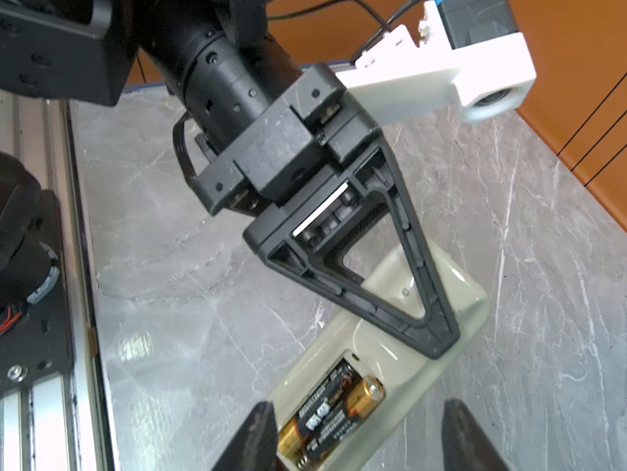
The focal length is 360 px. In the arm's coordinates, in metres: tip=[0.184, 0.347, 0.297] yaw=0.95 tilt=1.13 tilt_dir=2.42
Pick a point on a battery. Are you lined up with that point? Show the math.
Battery: at (363, 400)
Where the gripper would land, going straight down: (327, 452)
Offset right in the image ≈ 0.011 m
Offset up in the image ≈ 0.015 m
Image right, in the arm's axes = (cos(yaw), sin(yaw)) = (cos(0.95), sin(0.95)) = (0.582, 0.813)
Image up, in the arm's axes = (-sin(yaw), cos(yaw)) = (-0.813, 0.582)
Move = offset right · image right + offset up · image up = 0.011 · (0.582, 0.813) + 0.015 · (-0.813, 0.582) = (-0.006, 0.018) m
Target = tip + move = (0.184, 0.347) + (-0.006, 0.018) = (0.178, 0.365) m
Distance to move = √((-0.006)² + 0.018²) = 0.019 m
Lined up (within 0.02 m)? 0.019 < 0.02, so yes
